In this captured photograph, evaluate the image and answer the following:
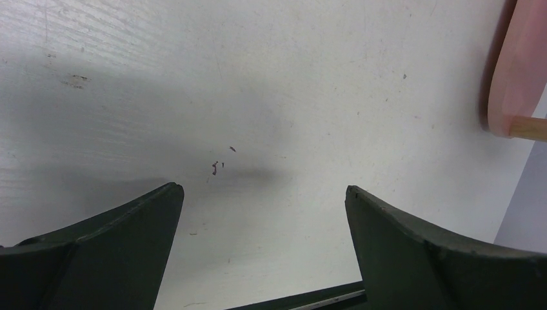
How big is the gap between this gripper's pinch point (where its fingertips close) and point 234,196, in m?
0.043

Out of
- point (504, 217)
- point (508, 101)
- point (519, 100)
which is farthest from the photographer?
point (504, 217)

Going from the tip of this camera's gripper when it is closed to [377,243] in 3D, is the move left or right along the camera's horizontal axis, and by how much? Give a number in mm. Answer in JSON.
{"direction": "right", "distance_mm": 44}

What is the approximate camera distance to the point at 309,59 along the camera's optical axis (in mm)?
192

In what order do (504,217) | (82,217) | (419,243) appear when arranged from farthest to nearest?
(504,217)
(82,217)
(419,243)

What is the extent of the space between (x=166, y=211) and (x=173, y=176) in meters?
0.035

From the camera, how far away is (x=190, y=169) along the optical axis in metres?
0.164

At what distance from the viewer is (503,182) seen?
0.550 m

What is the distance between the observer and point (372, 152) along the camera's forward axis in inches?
10.40

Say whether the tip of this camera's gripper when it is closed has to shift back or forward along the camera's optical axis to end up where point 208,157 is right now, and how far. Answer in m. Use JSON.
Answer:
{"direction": "forward", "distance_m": 0.019}

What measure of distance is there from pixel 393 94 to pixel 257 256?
189 millimetres

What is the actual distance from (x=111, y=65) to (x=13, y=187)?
68 mm

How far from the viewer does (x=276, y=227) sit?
21.8 centimetres

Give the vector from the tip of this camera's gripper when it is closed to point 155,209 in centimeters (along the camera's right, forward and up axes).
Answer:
(-4.4, -3.3, -0.5)

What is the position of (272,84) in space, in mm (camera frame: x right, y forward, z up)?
(0, 180, 47)

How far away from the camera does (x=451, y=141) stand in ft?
1.177

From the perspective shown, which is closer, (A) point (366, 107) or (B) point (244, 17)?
(B) point (244, 17)

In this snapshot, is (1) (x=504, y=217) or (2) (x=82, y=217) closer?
(2) (x=82, y=217)

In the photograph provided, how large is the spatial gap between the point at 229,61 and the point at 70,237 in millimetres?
118

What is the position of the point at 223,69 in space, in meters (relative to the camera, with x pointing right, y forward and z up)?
(-0.028, 0.159, 0.051)

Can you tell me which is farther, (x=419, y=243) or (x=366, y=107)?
(x=366, y=107)

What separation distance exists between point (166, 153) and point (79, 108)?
0.045m

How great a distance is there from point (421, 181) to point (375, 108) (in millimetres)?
148

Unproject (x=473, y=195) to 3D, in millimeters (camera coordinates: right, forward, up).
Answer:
(341, 467, -62)

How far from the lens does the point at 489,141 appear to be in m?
0.440

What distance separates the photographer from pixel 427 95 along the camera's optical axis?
0.962 ft

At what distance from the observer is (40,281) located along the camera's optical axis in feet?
0.196
